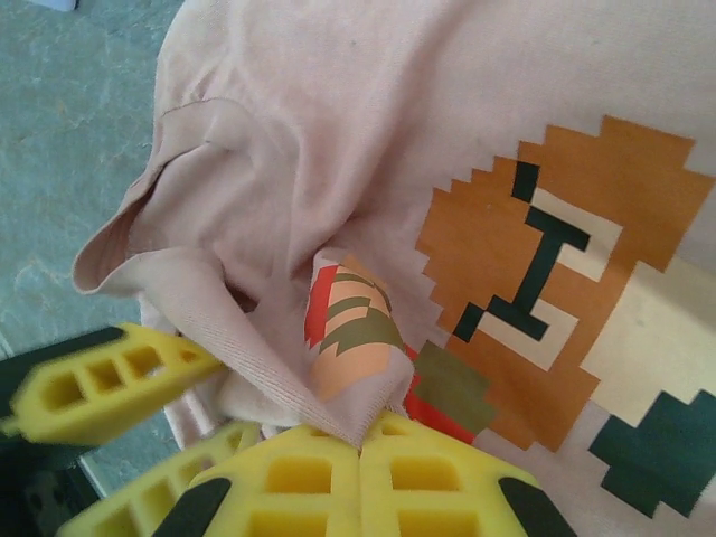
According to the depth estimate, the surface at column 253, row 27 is 0.18 metres from the camera.
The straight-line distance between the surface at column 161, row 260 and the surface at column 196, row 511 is 0.13 metres.
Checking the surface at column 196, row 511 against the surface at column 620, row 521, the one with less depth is the surface at column 196, row 511.
